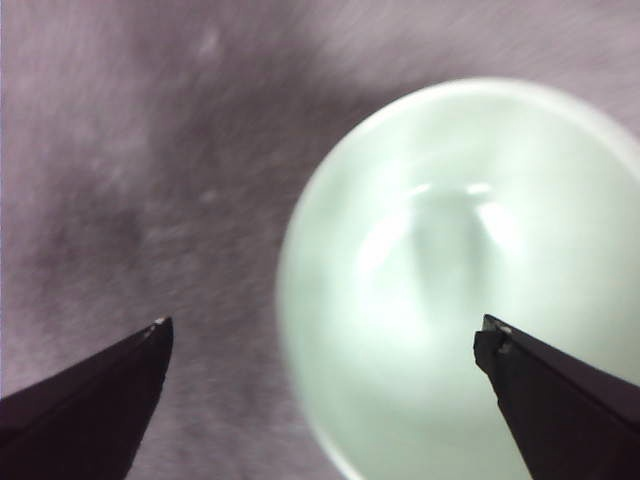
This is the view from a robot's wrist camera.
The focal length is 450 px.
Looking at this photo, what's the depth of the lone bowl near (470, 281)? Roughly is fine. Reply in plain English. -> Close to 21 centimetres.
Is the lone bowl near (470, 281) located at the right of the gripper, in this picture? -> Yes.
